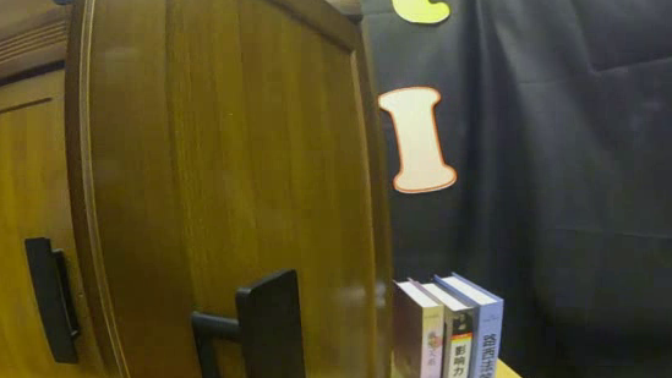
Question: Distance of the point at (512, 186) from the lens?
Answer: about 95.8 cm

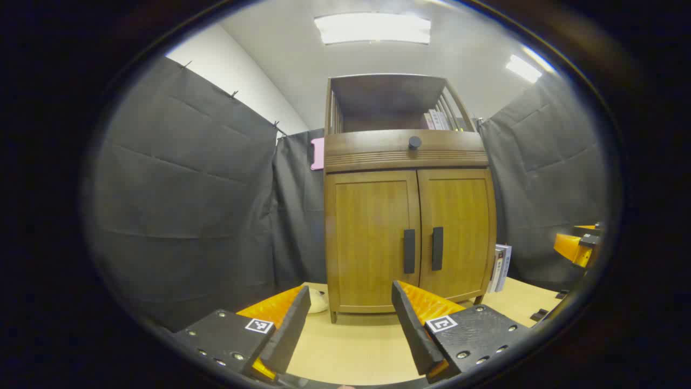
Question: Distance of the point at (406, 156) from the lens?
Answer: about 48.7 cm

